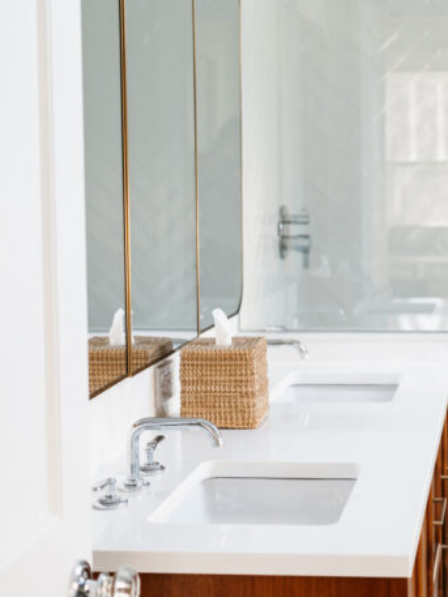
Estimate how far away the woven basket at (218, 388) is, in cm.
216.6
